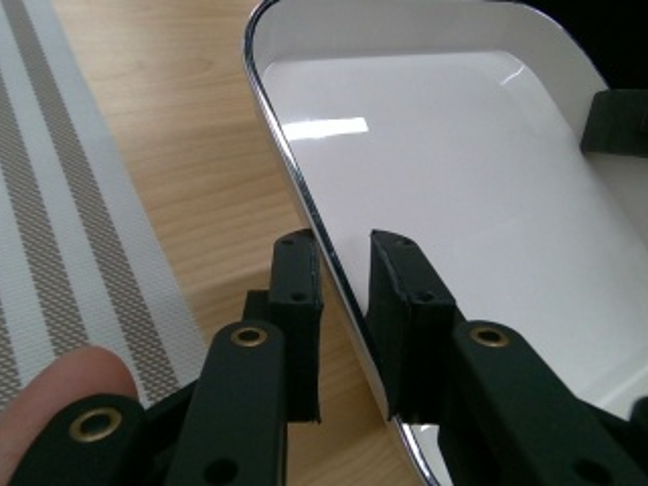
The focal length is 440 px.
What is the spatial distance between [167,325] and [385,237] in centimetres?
10.4

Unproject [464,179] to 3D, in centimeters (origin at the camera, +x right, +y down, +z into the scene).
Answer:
(5.5, -2.5, 17.6)

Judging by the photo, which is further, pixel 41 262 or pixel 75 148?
pixel 75 148

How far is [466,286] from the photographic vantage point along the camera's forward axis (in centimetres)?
15.3

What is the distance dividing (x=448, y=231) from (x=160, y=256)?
0.117 meters

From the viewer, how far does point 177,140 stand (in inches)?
8.89

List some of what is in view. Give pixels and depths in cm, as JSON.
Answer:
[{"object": "white tray", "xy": [482, 183], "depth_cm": 17.8}]

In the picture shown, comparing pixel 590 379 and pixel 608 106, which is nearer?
pixel 590 379

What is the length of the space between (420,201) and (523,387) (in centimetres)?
11.2

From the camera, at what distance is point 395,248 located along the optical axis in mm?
96

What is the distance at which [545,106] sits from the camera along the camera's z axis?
208 mm

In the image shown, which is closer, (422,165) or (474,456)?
(474,456)

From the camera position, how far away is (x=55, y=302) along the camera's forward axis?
0.157m

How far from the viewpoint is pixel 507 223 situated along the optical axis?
17.4 centimetres

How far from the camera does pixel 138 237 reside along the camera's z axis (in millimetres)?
185

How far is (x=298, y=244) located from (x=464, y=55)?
0.521ft

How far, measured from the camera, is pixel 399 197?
16.2cm

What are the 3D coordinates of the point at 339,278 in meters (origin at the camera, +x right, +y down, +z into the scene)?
(0.003, 0.008, 0.096)
